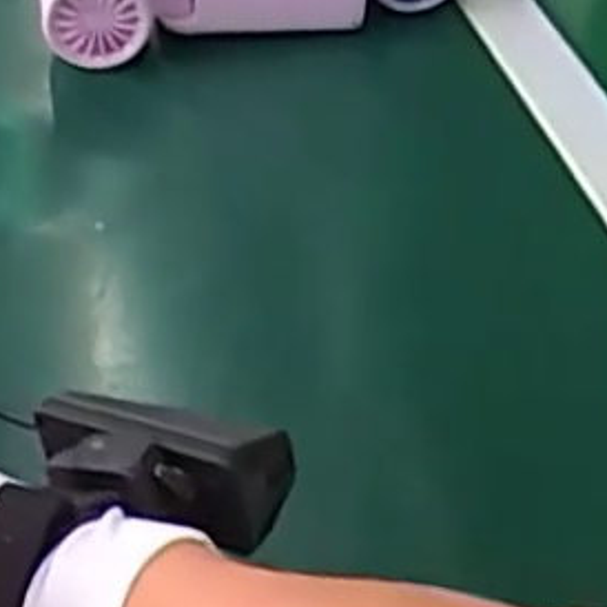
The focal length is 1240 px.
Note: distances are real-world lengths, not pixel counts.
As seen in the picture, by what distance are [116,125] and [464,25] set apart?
193 millimetres

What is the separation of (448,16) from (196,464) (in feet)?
1.38

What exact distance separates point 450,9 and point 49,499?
0.45m

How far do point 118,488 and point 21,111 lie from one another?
1.030 feet

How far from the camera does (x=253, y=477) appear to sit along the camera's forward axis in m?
0.32

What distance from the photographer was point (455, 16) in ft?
2.21

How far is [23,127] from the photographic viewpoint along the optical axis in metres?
0.58

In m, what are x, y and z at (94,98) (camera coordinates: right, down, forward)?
(-0.108, -0.106, 0.636)

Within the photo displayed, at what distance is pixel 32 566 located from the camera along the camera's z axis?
0.29m

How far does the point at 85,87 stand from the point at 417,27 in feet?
0.60

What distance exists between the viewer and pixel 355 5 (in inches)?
25.78

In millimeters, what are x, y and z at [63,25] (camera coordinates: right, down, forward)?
(-121, -140, 614)

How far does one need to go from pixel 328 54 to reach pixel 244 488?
402 mm

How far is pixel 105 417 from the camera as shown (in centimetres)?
33.9

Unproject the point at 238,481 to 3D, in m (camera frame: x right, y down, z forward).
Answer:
(-0.017, 0.046, 0.319)

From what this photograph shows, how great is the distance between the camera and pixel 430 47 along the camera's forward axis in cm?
66.6

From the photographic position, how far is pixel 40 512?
0.30 meters

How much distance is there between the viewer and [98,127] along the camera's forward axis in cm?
63.8
